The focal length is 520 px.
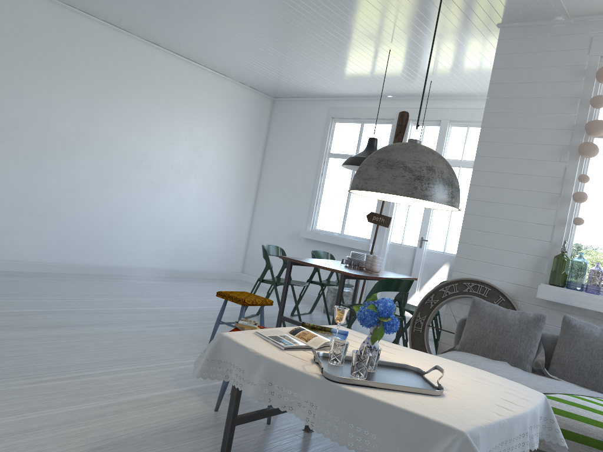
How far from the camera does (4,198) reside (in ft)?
22.4

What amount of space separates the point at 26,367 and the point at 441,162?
316 cm

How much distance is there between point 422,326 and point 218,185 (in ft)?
17.8

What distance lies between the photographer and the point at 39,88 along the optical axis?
274 inches

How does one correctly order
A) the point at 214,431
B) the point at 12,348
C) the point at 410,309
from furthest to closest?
the point at 410,309, the point at 12,348, the point at 214,431

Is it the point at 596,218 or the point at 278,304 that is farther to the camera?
the point at 278,304

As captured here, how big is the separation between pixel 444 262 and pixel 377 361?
5.63 m

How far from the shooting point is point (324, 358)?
8.66 feet

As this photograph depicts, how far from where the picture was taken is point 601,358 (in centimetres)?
394

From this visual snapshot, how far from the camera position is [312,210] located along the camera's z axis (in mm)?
9464

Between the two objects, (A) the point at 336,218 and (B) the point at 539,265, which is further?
(A) the point at 336,218

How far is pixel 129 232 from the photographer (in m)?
8.35

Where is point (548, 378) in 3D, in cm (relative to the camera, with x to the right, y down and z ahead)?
(189, 110, 399)

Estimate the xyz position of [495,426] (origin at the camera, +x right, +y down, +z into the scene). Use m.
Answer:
(0.80, 0.79, 2.17)

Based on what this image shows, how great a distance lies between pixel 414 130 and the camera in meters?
8.42

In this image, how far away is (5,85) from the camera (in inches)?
261

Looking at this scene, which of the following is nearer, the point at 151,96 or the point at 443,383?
the point at 443,383

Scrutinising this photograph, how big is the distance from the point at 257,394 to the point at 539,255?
11.2ft

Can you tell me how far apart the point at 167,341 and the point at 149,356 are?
1.82 ft

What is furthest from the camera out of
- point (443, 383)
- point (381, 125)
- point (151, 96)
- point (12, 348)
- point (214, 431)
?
point (381, 125)

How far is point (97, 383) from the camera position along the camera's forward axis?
366 cm

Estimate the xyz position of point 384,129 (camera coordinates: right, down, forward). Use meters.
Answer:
(1.39, -1.79, 8.78)

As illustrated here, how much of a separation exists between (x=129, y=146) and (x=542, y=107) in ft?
19.3
